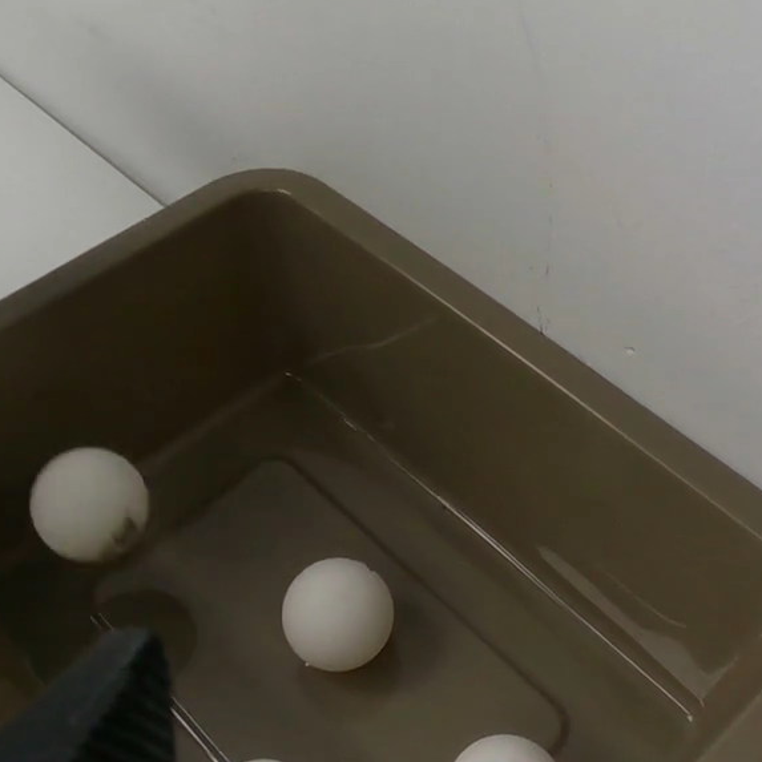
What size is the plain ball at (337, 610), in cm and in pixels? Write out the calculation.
Physical span ≈ 3.9 cm
Edges: (337, 559), (337, 670)
Span in the image = 670 - 559 = 111 px
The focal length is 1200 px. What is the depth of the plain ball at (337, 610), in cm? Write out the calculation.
Depth = focal length * physical span / span in the image = 1200 * 3.9 / 111 = 42.2 cm
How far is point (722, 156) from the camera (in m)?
0.315
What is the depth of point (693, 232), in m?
0.340
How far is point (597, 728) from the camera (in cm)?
42.8
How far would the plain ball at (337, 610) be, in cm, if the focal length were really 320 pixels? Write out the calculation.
Depth = focal length * physical span / span in the image = 320 * 3.9 / 111 = 11.2 cm
